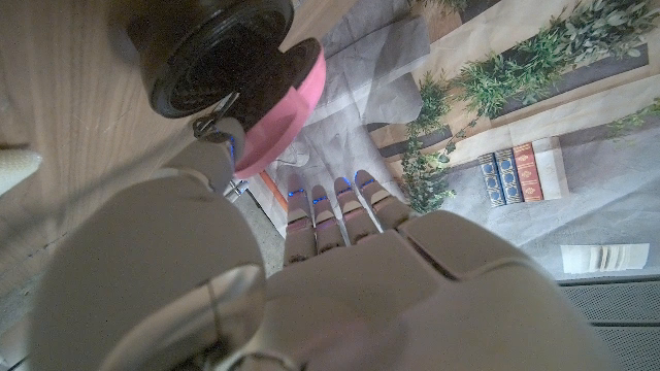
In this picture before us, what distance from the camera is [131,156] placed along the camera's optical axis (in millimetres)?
326

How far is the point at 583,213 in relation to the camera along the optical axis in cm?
50.8

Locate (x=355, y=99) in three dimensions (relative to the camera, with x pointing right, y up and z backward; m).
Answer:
(0.080, 0.219, -0.603)

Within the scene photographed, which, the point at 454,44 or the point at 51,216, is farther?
the point at 454,44

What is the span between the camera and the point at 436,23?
0.432 meters

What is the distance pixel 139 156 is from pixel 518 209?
0.786 meters

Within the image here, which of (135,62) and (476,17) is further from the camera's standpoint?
(476,17)

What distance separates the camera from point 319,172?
0.760 metres

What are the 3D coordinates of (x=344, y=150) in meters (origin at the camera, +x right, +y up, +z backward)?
(0.060, 0.108, -0.685)

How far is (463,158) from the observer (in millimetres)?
544

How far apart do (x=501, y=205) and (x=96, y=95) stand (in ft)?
2.409

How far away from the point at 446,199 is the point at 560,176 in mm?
222

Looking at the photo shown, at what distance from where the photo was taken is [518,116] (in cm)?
46.5

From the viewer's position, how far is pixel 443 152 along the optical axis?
549 mm

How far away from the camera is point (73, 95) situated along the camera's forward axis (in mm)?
154

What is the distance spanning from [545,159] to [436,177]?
20.6 centimetres

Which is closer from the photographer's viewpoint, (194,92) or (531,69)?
(194,92)

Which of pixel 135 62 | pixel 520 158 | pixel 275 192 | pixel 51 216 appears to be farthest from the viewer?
pixel 275 192

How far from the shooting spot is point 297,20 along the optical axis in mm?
328

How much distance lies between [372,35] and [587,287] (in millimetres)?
1596

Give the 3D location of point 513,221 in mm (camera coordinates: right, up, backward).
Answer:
(476, -71, -584)

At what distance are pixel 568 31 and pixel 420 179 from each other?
1.141 feet

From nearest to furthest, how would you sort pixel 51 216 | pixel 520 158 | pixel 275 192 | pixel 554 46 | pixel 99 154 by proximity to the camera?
pixel 99 154 → pixel 51 216 → pixel 554 46 → pixel 520 158 → pixel 275 192
